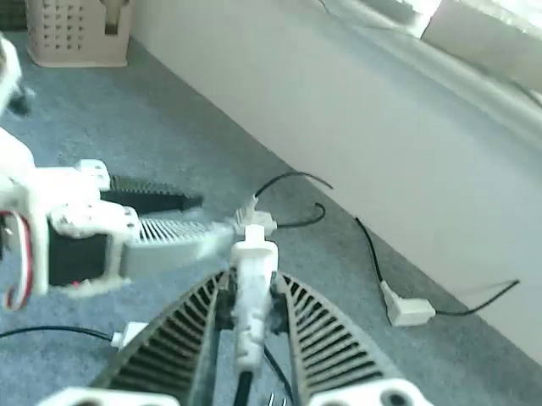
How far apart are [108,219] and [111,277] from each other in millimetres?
30

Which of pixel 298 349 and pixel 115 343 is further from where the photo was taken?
pixel 115 343

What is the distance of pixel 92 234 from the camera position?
0.166m

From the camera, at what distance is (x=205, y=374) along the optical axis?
0.086 m

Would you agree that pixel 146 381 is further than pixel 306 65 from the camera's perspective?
No

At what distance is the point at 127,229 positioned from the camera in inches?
6.90

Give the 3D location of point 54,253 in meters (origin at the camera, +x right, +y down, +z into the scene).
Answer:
(-0.098, 0.022, 0.165)

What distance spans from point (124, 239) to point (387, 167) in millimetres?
431

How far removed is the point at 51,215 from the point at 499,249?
49.7 cm

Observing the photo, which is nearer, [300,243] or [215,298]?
[215,298]

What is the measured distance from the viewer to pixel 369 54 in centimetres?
48.6

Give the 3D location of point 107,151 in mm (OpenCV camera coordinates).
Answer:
(-206, -61, 453)

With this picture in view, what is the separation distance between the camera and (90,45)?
1.921 feet

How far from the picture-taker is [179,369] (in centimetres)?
8.4

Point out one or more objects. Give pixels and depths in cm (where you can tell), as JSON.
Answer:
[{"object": "window", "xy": [500, 22]}, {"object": "pale perforated basket", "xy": [77, 34], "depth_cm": 56.3}]

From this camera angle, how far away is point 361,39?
0.484 metres

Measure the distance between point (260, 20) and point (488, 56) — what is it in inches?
12.61

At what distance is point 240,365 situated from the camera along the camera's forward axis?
0.101m
